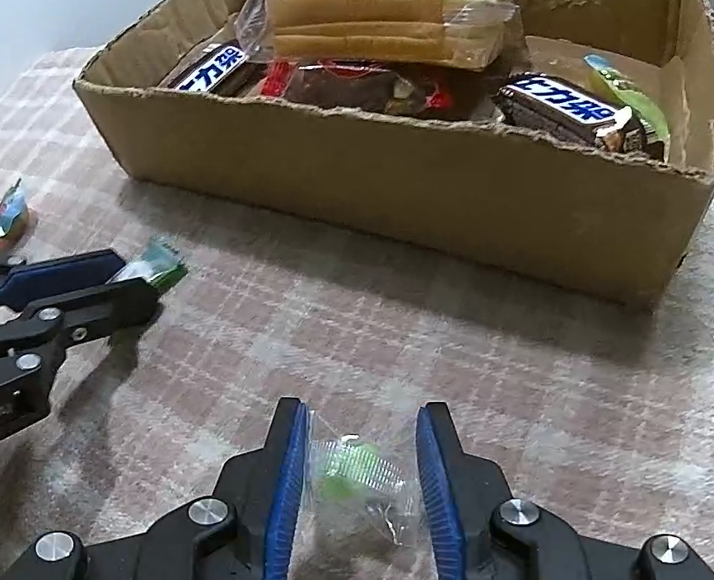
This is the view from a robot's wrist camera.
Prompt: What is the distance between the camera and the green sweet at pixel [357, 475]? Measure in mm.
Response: 113

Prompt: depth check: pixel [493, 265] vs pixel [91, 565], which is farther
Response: pixel [493, 265]

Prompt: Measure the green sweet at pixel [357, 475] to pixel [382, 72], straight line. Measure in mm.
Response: 158

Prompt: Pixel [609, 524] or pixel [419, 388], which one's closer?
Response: pixel [609, 524]

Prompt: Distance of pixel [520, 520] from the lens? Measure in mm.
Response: 72

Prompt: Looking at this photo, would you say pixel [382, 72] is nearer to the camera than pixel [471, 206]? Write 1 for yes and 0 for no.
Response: 0

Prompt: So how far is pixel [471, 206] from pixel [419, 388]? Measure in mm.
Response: 57

